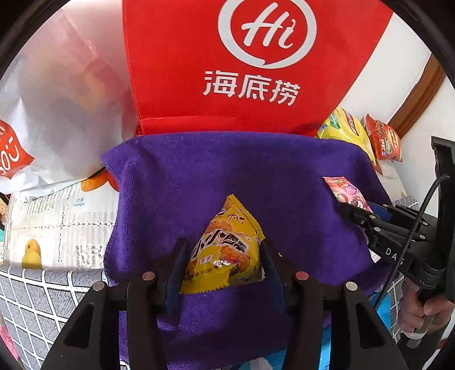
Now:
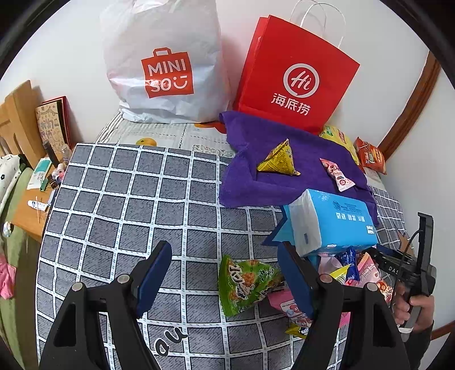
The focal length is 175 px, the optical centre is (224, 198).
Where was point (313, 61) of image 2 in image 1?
out of view
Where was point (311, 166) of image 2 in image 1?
[305, 218]
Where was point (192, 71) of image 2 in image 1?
[11, 127]
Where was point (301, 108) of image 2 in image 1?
[278, 92]
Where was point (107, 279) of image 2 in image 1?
out of view
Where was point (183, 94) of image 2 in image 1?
[27, 165]
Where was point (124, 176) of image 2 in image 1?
[31, 316]
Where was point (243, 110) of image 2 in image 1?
[149, 128]
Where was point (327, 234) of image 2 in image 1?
out of view
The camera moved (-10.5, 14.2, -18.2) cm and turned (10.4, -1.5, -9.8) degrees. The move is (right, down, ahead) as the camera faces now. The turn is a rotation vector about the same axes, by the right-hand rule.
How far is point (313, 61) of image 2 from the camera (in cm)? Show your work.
Same point in image 1: out of view, so can't triangulate
Depth by eye ≈ 24.1 cm
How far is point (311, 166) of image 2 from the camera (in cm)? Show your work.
Same point in image 1: (305, 218)
Lens distortion: too large to triangulate
Depth by eye ≈ 35.3 cm
